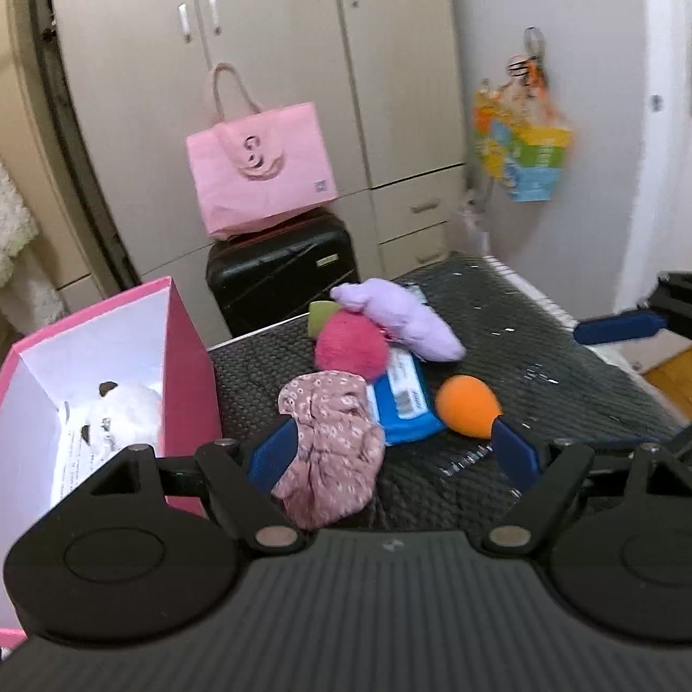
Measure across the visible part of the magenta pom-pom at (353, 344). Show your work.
Physical size ~ 5.8 cm
Edge pixels: (317, 336), (388, 353)
Size in the image = sqrt((388 - 317)**2 + (353 - 336)**2) = 73 px
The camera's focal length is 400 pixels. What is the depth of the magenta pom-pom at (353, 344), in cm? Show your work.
Distance from the camera = focal length * physical size / size in the image = 400 * 5.8 / 73 = 31.8 cm
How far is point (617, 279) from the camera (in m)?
0.79
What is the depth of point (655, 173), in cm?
62.5
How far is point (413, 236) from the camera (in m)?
1.27
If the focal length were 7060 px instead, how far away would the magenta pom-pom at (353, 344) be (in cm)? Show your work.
Distance from the camera = focal length * physical size / size in the image = 7060 * 5.8 / 73 = 560.9 cm
